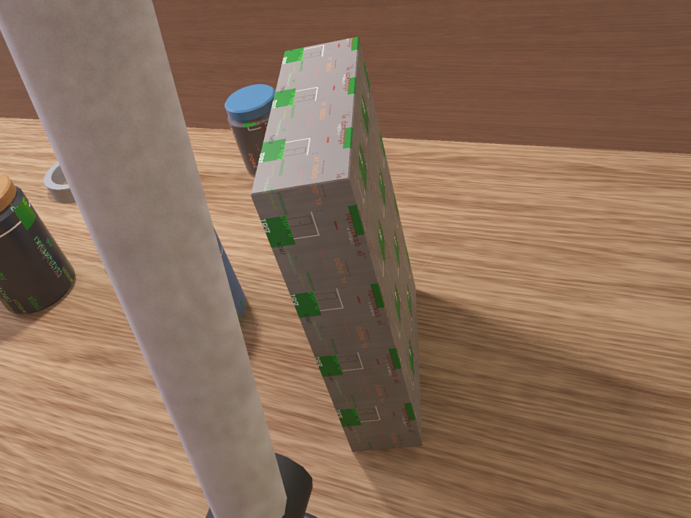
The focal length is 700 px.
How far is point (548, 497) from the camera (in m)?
0.490
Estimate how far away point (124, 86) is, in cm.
20.2
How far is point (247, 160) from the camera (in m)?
0.864
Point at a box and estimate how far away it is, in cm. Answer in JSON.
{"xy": [342, 242], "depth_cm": 40.5}
